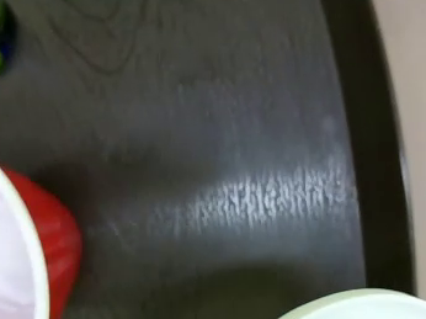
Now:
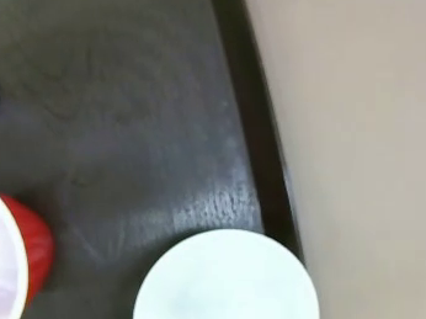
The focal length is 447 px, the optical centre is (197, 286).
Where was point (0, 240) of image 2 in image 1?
[9, 235]
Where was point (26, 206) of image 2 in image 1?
[46, 190]
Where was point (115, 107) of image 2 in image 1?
[176, 63]
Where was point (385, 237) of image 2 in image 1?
out of view
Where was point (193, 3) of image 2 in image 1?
out of view
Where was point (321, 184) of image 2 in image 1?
out of view
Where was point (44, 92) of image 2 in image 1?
[80, 39]
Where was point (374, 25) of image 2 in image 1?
out of view
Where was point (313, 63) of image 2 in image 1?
out of view
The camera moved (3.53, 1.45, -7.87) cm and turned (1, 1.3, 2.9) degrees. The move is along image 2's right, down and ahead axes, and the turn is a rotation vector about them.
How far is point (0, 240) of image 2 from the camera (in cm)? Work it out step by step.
Same point in image 1: (9, 235)
Lens distortion: too large to triangulate
Depth ≈ 29.3 cm
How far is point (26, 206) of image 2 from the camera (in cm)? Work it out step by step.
Same point in image 1: (46, 190)
Lens distortion: too large to triangulate
Depth ≈ 29.1 cm
